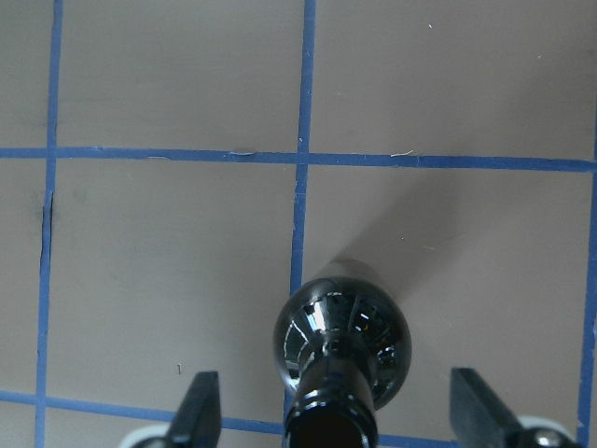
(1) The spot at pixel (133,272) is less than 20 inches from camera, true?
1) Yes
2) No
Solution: 1
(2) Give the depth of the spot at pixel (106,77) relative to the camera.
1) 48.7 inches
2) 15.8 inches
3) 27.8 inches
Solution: 2
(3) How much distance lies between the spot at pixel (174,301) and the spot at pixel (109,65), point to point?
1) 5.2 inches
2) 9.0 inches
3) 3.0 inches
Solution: 2
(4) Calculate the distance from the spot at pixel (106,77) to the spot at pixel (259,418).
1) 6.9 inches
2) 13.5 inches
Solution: 2
